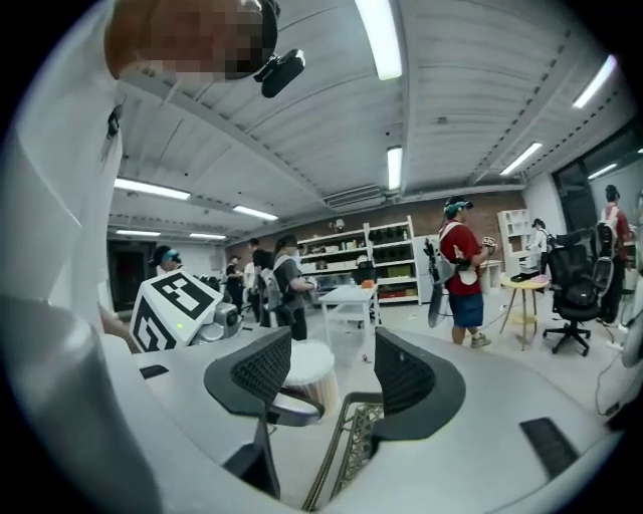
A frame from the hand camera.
Distance of the surface at (253, 223) relative to the surface at (216, 248)? [m]
=> 1.98 metres
How far is it from the surface at (436, 160) over to the surface at (294, 201)? [m]
=> 3.42 metres
Estimate the distance between the camera and the surface at (224, 183). [m]
=> 2.47 metres
Estimate depth: the surface at (253, 223). [m]
=> 5.05 metres
